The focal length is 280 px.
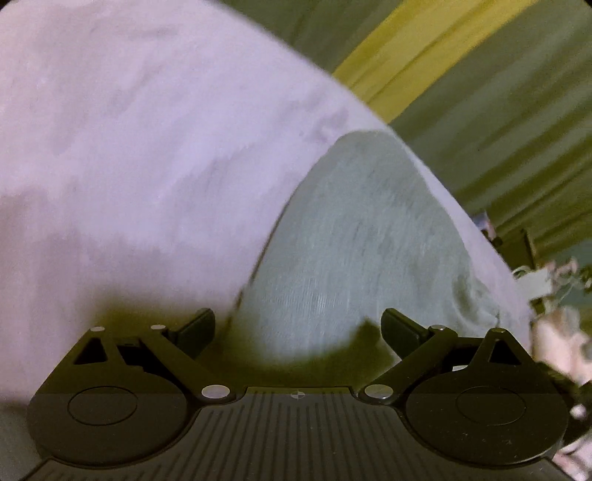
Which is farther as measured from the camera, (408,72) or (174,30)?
(408,72)

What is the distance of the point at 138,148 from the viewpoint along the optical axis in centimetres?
20.2

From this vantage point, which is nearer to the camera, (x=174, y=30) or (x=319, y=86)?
(x=174, y=30)

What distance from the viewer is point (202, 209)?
218 millimetres

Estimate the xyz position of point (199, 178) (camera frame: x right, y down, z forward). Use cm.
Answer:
(-9.1, -6.2, 22.6)

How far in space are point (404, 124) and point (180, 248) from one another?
3.974 ft

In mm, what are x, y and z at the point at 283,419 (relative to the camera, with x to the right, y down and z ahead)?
(-5, 37, 53)

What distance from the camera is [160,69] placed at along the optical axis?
0.242 m

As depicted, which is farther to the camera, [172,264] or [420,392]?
[172,264]

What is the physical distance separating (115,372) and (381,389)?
0.240 feet

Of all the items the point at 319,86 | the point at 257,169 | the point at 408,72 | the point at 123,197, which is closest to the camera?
the point at 123,197

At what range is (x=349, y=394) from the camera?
0.062m

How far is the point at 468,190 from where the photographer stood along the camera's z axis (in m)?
1.264

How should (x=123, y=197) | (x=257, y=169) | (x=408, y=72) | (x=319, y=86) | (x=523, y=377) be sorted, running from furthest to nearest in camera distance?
(x=408, y=72) → (x=319, y=86) → (x=257, y=169) → (x=123, y=197) → (x=523, y=377)

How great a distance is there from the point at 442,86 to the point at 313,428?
4.161ft

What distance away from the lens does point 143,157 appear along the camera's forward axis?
0.202 m

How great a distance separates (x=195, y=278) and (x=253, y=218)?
7.8 cm

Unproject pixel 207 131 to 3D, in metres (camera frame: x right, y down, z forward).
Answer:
(-0.097, -0.118, 0.249)

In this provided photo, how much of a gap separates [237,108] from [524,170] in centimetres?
143.4

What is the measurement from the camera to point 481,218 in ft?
4.087

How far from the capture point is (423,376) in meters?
0.070

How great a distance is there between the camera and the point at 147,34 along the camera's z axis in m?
0.248

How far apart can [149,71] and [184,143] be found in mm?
123
